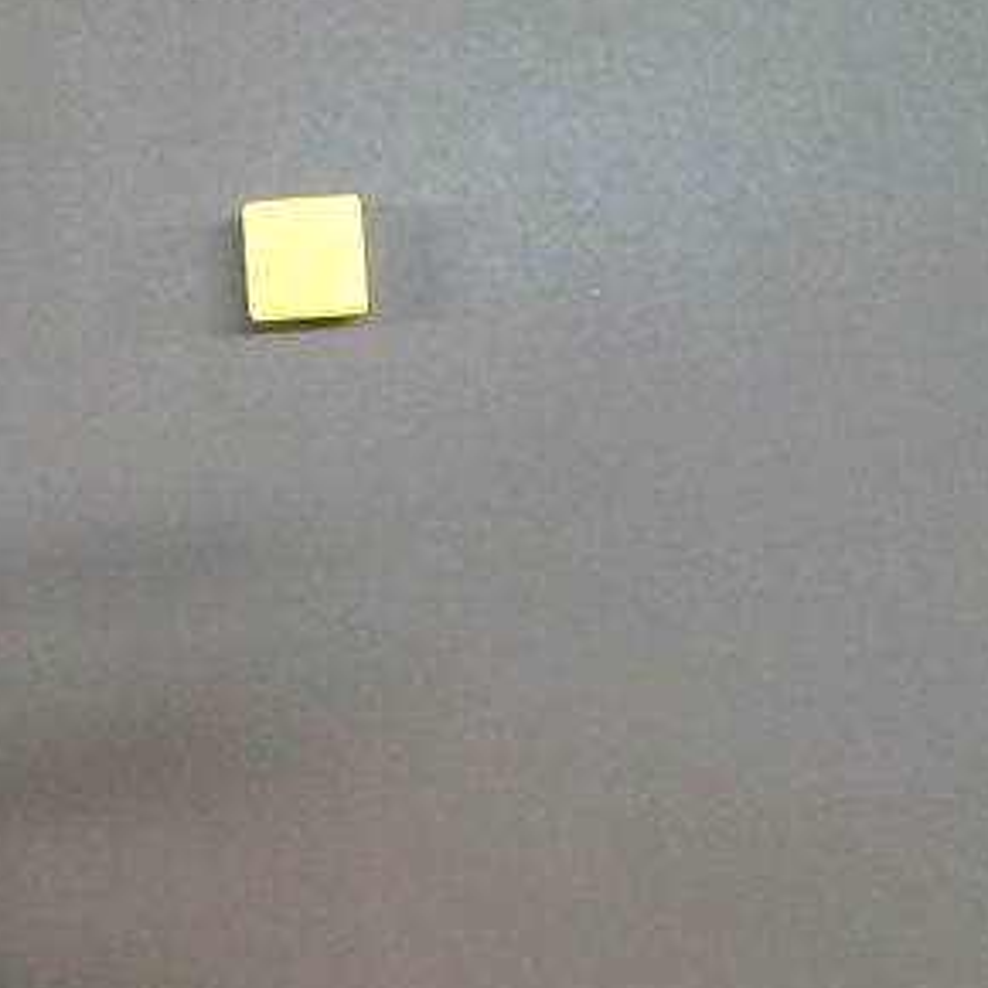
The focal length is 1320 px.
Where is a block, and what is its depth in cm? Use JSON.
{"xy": [304, 260], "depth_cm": 55.8}
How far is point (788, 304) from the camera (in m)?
0.597
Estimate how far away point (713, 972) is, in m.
0.663
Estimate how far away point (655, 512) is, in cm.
61.7
